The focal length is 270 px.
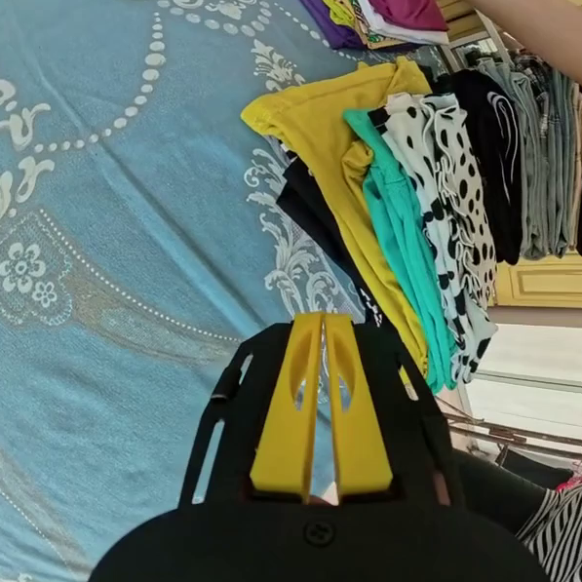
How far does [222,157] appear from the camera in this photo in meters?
0.26

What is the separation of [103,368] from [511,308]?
2.07m

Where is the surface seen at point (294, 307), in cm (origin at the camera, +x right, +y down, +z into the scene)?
(0.4, 1.8, 30.5)

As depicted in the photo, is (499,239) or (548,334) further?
(548,334)

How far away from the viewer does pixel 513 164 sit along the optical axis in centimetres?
39.7

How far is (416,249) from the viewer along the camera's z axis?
0.842 feet

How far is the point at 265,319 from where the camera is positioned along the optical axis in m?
0.28

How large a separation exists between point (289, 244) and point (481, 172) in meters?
0.42

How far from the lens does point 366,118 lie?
0.754ft

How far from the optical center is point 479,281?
0.981 ft

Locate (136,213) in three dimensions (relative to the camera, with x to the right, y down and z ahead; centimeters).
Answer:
(-13.2, -6.8, 21.2)

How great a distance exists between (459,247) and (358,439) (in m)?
0.26

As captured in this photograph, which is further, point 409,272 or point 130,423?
point 409,272

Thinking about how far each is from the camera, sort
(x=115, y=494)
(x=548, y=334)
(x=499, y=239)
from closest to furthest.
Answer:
(x=115, y=494) < (x=499, y=239) < (x=548, y=334)

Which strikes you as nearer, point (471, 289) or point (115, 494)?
point (115, 494)

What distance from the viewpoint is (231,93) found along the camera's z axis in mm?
265

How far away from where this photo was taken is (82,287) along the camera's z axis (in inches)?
7.23

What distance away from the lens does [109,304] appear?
7.72 inches

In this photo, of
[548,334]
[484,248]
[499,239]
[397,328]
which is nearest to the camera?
[397,328]

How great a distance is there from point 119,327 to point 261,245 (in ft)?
0.52

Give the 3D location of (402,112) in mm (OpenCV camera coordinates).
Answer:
(97, -170, 213)

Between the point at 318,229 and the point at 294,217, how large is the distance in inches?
1.16

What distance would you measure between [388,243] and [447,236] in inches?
2.42
